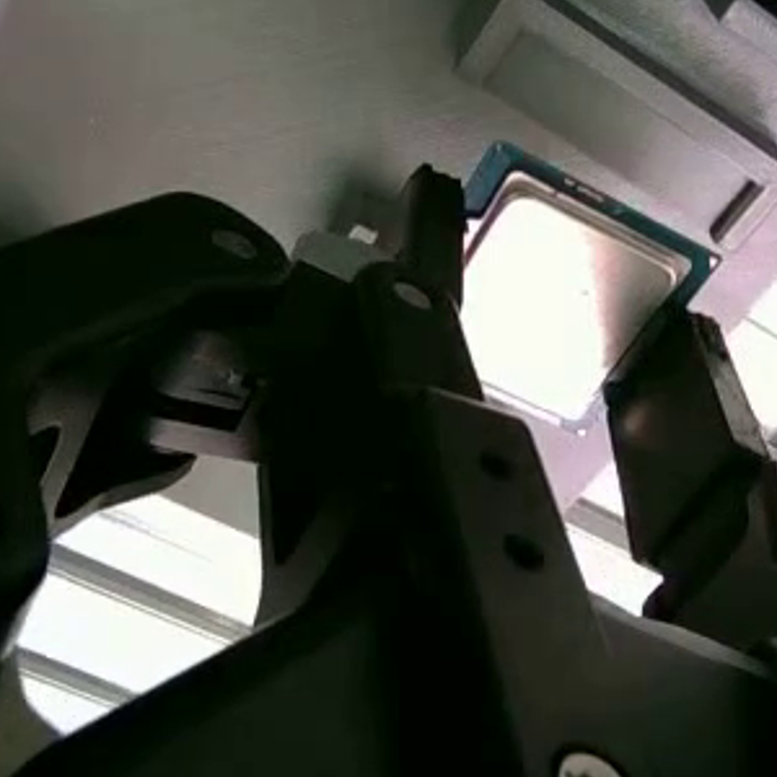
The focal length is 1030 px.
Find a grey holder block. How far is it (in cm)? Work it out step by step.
Pixel: (542, 55)
Edges: (472, 19), (763, 217)
Span in the image = sqrt((763 - 472)^2 + (217 - 19)^2) = 352 px
Physical span ≈ 6.0 cm
Depth = focal length * physical span / span in the image = 1030 * 6.0 / 352 = 17.6 cm
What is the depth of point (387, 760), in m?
0.068
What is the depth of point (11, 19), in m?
0.169
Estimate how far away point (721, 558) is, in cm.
12.2
